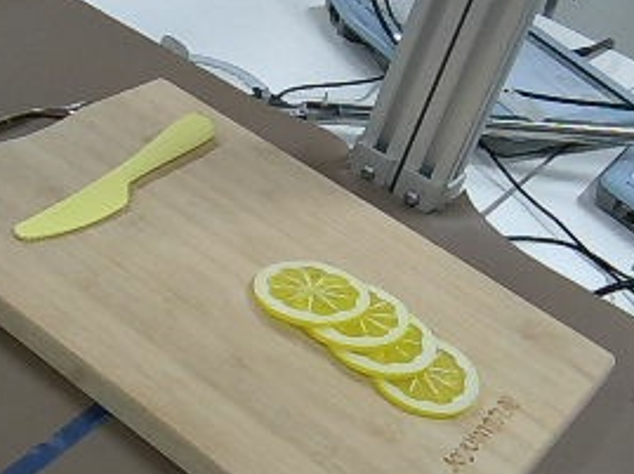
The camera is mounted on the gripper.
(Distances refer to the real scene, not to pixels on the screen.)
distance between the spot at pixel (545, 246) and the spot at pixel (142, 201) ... 43.3 centimeters
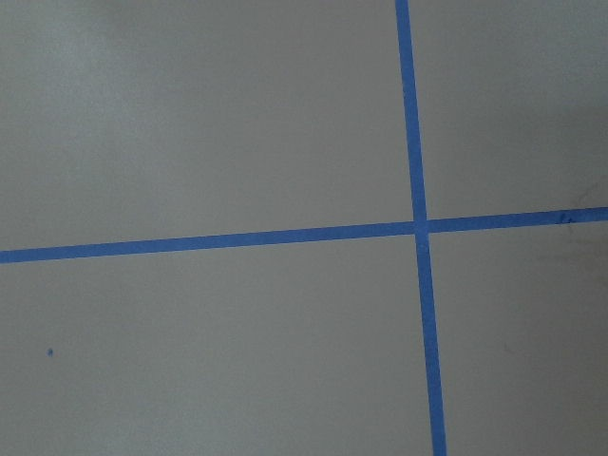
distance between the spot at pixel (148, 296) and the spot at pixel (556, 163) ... 32.6 centimeters
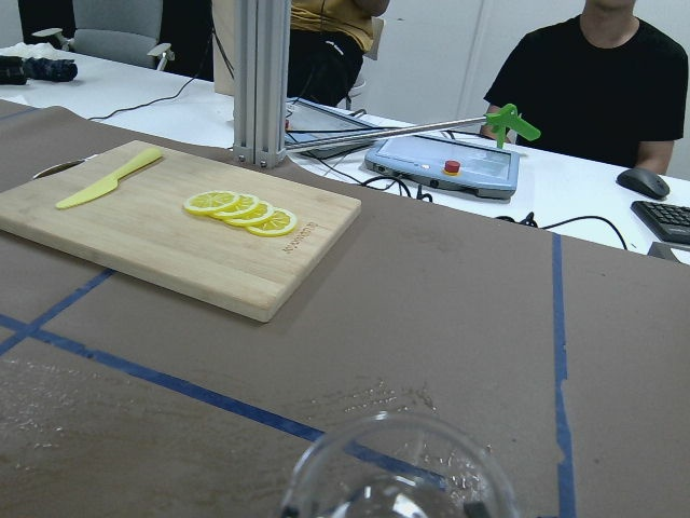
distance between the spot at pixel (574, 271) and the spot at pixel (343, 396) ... 32.4 centimeters
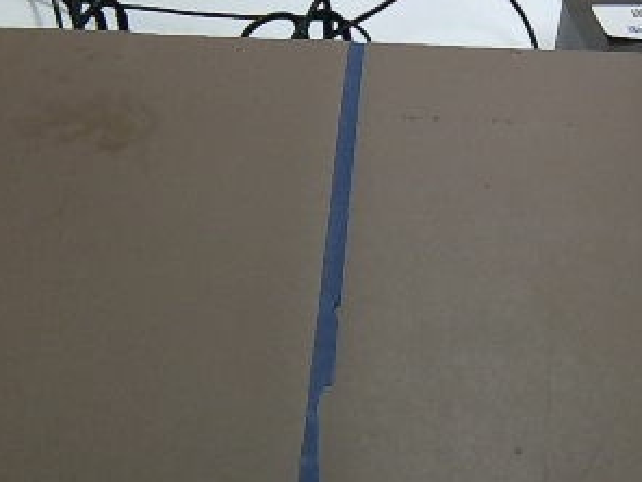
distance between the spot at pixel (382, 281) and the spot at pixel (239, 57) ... 20.4 centimeters
